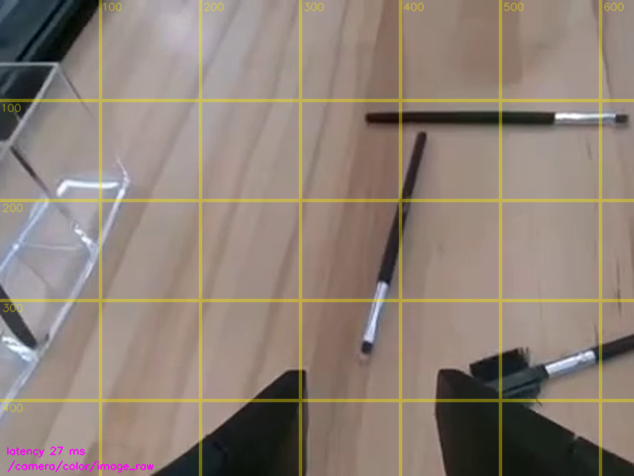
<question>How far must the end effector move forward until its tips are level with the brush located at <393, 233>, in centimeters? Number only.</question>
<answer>16.6</answer>
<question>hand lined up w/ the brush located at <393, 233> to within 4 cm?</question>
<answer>yes</answer>
